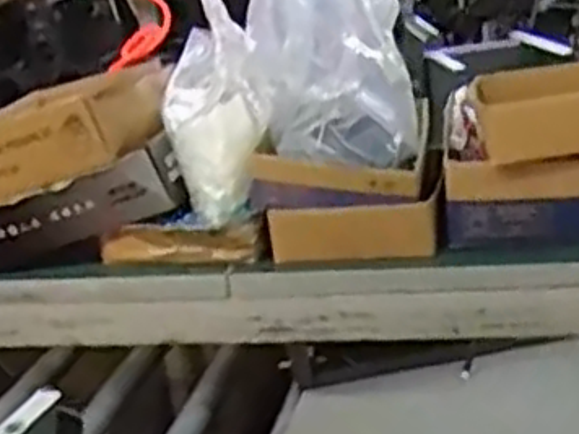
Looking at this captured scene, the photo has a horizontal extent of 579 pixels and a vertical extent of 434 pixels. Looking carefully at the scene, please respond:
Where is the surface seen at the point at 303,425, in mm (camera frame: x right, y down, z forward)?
(21, 297, 1410)

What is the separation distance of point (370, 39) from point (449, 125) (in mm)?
135

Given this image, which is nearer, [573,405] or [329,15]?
[329,15]

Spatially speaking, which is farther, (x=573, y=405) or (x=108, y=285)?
(x=573, y=405)

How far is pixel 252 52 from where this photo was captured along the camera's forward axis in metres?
0.86

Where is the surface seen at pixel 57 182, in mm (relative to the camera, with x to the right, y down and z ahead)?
(-183, -26, 831)

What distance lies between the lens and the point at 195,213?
32.51 inches

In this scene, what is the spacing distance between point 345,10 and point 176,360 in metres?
1.16

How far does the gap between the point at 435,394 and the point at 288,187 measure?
747mm

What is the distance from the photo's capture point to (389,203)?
0.79 metres

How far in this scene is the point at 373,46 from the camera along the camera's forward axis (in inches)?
31.09

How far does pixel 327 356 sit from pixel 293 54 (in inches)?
30.50

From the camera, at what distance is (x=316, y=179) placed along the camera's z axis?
30.32 inches

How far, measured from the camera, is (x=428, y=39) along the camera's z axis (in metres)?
1.46

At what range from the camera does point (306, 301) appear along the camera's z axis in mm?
782

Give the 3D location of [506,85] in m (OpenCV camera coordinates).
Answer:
(0.194, -0.117, 0.880)

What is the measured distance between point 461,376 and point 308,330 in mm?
695

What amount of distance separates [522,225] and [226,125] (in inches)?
10.05

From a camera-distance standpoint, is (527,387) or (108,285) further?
(527,387)

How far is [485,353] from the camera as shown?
143.3cm

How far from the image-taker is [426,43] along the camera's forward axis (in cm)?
145.8
